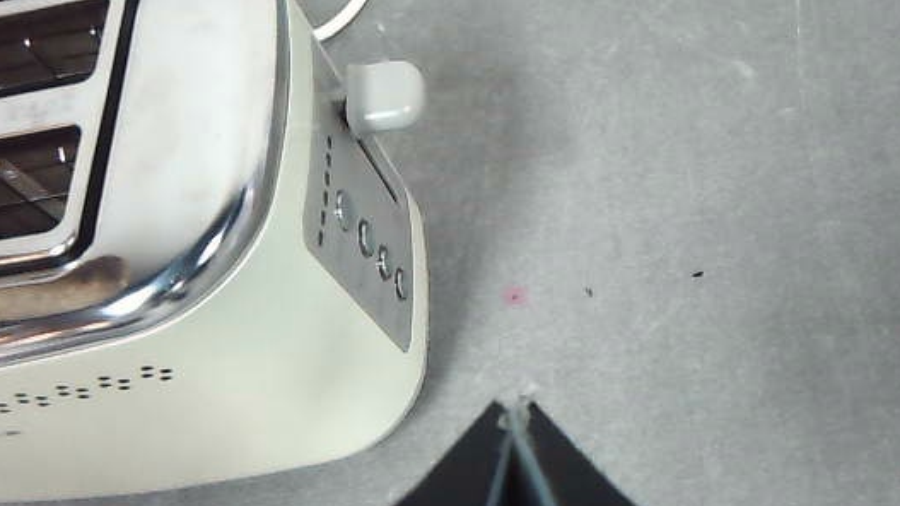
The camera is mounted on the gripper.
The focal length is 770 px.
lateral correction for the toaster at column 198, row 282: left
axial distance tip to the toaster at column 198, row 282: 0.08 meters
